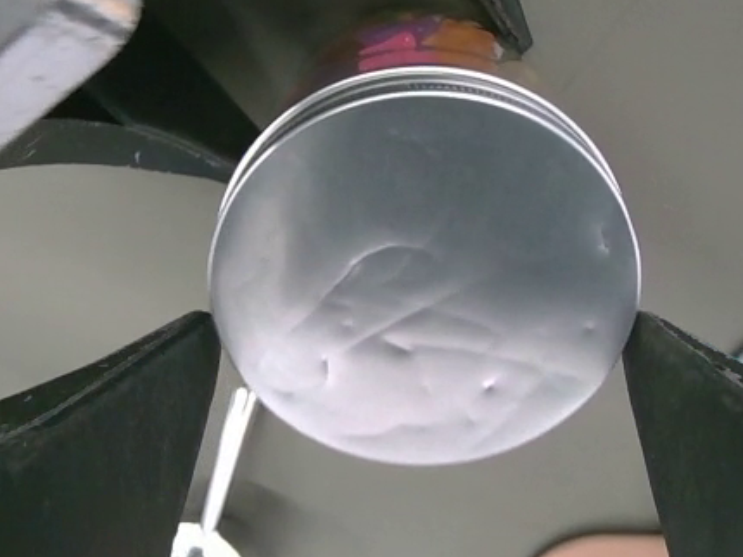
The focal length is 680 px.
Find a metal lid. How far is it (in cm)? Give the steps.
Location: (425, 258)
Opposite edges: (211, 265), (638, 265)
Span in the image = 638 - 211 = 427 px
Physical span ≈ 8.1 cm
Depth = focal length * physical span / span in the image = 680 * 8.1 / 427 = 12.9 cm
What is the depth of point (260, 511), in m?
0.293
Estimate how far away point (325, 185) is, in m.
0.119
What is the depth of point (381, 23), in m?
0.197
